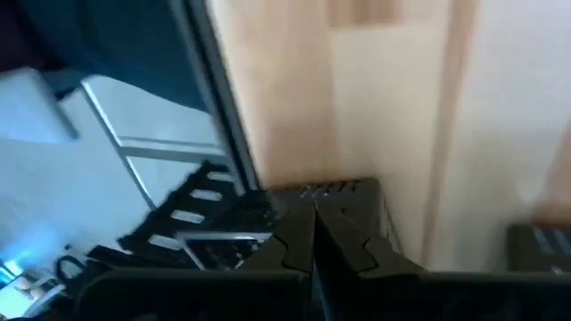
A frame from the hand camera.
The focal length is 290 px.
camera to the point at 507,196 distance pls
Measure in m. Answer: 0.128
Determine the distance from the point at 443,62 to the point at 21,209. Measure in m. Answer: 3.696
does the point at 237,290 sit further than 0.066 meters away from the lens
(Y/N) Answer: N
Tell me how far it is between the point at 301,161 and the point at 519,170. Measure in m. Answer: 0.098
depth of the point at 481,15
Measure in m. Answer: 0.095
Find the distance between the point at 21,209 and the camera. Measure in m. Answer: 2.723
